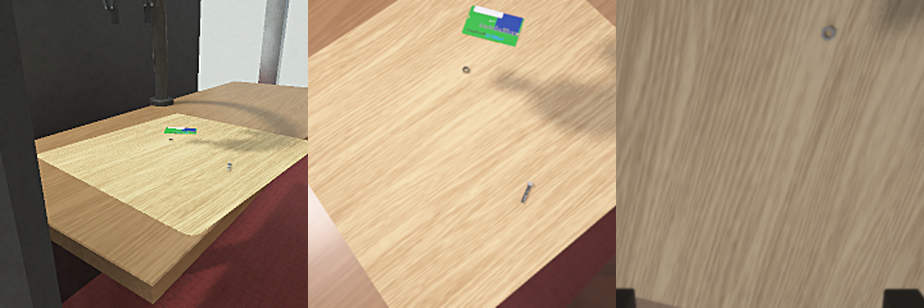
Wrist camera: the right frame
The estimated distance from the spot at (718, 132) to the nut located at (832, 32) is 4.8 inches.
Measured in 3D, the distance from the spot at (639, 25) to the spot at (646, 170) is 4.7 inches.
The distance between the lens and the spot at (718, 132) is 15.2 inches.
